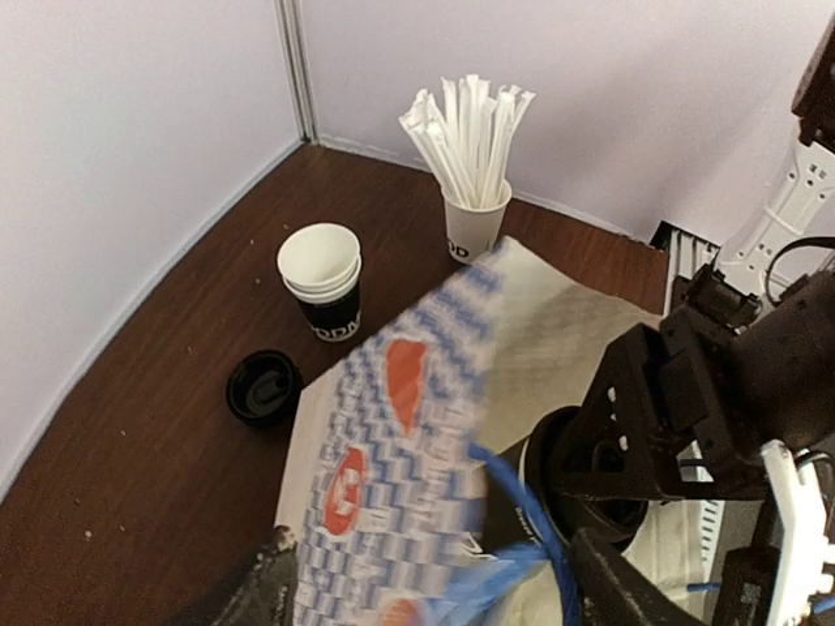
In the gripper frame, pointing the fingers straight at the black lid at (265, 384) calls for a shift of 193 mm left and 171 mm down.
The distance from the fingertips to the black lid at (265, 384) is 430 mm.
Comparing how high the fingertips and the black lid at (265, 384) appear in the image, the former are lower.
